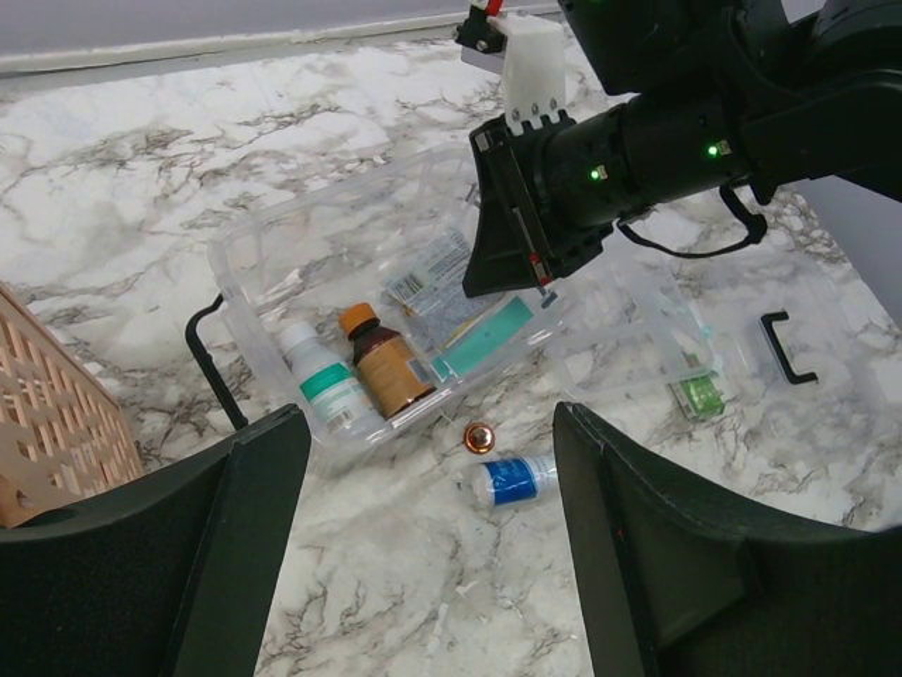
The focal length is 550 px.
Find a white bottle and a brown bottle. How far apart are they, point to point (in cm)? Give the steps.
White bottle: at (336, 395), depth ≈ 39.4 cm
Brown bottle: at (392, 374), depth ≈ 41.4 cm
Difference in the image plane ≈ 4.1 cm
Depth difference = 41.4 − 39.4 = 2.0 cm
Distance = √(difference in the image plane² + depth difference²) = √(4.1² + 2.0²) = 4.6 cm
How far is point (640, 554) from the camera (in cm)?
8.3
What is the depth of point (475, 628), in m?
0.405
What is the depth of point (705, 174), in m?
0.255
